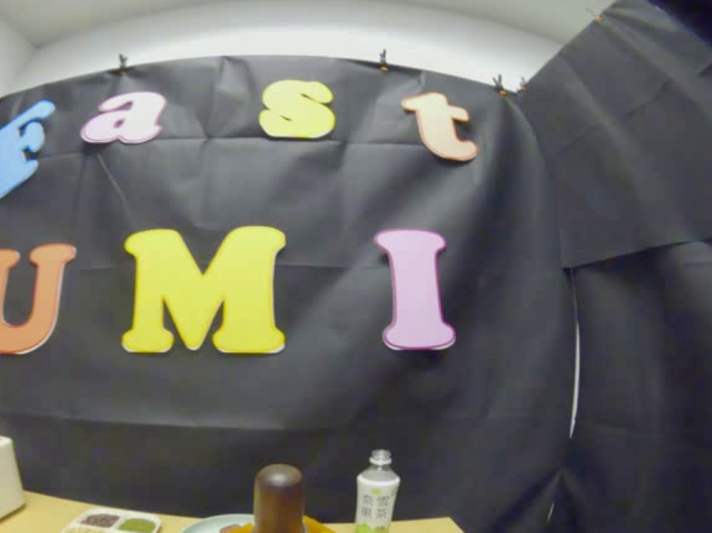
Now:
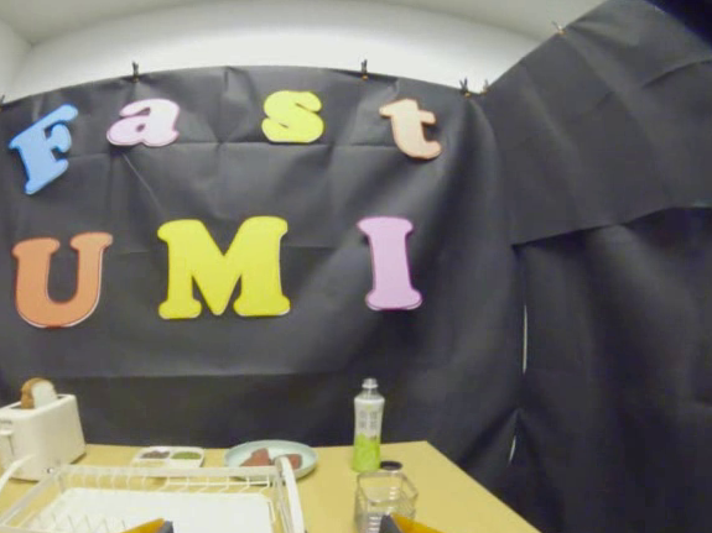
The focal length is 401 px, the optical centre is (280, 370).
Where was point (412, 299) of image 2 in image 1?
[442, 337]
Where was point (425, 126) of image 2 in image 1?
[457, 123]
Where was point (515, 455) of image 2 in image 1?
[549, 532]
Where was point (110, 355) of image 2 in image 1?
[66, 391]
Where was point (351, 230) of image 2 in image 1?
[366, 246]
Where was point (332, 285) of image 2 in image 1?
[340, 315]
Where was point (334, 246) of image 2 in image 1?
[345, 266]
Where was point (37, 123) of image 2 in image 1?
[13, 120]
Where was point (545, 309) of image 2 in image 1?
[603, 350]
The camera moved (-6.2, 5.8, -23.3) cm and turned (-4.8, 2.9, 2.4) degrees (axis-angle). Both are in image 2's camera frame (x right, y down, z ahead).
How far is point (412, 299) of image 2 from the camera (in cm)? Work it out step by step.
Match in image 1: (442, 337)
Lens distortion: too large to triangulate
Estimated depth ≈ 106.2 cm
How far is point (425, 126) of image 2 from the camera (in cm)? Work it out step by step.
Match in image 1: (457, 123)
Lens distortion: too large to triangulate
Estimated depth ≈ 100.5 cm
